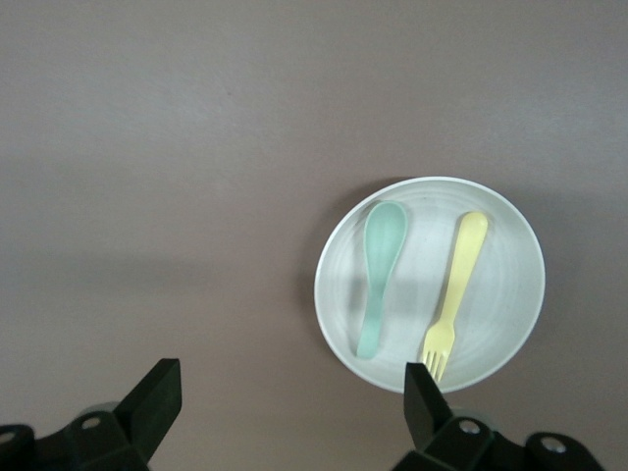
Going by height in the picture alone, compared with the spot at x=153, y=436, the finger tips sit higher.
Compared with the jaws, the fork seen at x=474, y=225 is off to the right.
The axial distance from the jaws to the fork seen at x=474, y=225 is 6.9 inches.
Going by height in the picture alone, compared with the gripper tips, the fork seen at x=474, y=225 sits higher.
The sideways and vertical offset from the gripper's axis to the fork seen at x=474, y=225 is 5.8 inches to the right and 2.4 inches up.
